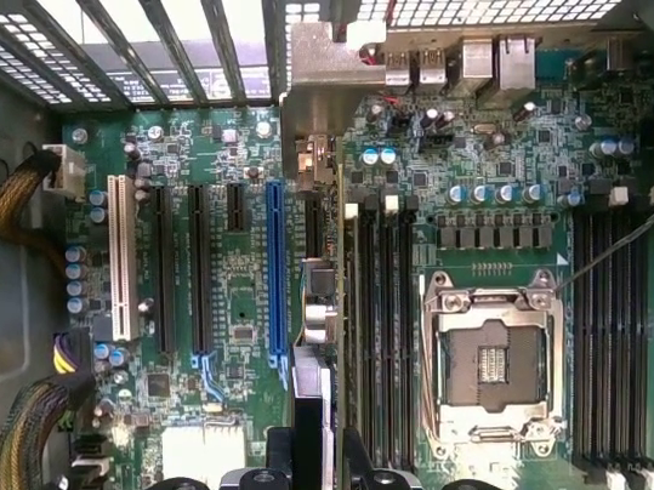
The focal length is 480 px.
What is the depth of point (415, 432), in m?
0.26
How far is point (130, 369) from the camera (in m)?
0.26
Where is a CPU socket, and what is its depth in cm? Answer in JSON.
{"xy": [493, 342], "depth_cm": 25.6}
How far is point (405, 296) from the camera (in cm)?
25.5
